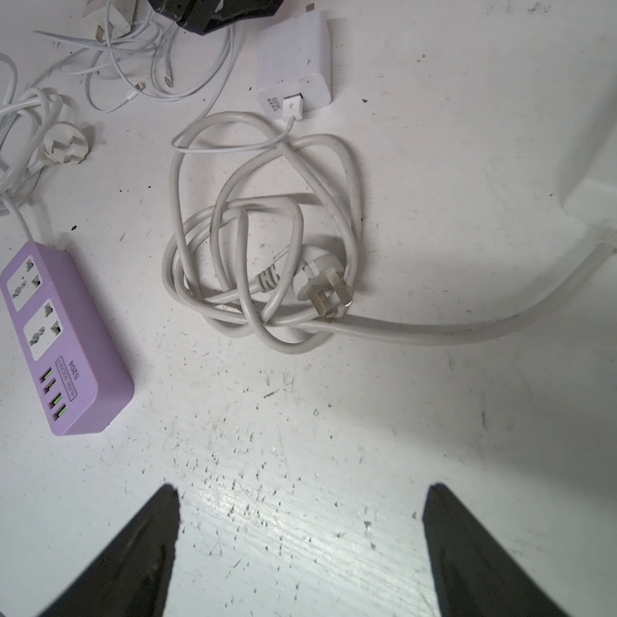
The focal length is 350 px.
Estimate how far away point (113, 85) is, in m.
0.348
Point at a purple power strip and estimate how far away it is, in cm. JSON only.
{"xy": [80, 376], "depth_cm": 24.2}
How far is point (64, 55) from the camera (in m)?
0.394
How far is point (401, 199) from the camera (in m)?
0.217
